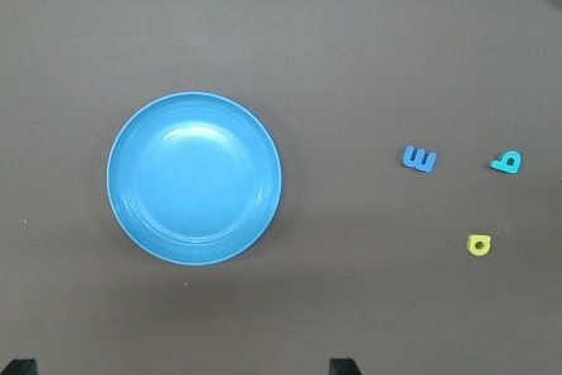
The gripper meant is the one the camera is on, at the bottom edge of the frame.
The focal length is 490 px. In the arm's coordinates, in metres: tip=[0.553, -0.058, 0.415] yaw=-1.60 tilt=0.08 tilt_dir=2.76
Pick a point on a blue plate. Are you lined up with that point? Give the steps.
Blue plate: at (195, 178)
Where the gripper would land: (217, 179)
Gap right in the picture ~ -0.025 m
Gap up in the picture ~ 0.001 m
Picture right, in the arm's axes = (cos(yaw), sin(yaw)) = (cos(-1.60), sin(-1.60)) = (-0.029, -1.000)
Picture up, in the arm's axes = (-sin(yaw), cos(yaw)) = (1.000, -0.029)
Move = gap right * picture right + gap up * picture up = -0.025 * (-0.029, -1.000) + 0.001 * (1.000, -0.029) = (0.002, 0.025) m
Target = tip + move = (0.553, -0.058) + (0.002, 0.025) = (0.555, -0.033) m
Distance to move = sqrt(0.002**2 + 0.025**2) = 0.025 m
Lined up (within 0.02 m)? 0.025 >= 0.02, so no
